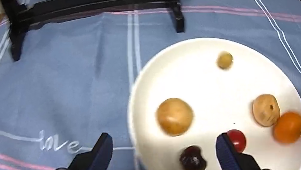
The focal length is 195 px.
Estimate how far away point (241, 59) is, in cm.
29.8
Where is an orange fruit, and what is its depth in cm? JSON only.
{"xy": [288, 126], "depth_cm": 21.4}
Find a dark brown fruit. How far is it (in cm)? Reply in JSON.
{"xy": [193, 159], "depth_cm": 19.7}
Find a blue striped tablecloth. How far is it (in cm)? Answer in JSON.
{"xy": [52, 81], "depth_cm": 27.6}
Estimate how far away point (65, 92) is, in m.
0.266
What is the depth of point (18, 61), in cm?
29.9
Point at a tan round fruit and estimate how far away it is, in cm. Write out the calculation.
Location: (174, 116)
Opposite edges: (160, 103), (187, 129)
Apparent size = sqrt((187 - 160)**2 + (129 - 103)**2) = 37 px
Real size ~ 4.4 cm
Distance from the camera = focal length * real size / apparent size = 195 * 4.4 / 37 = 23.2 cm
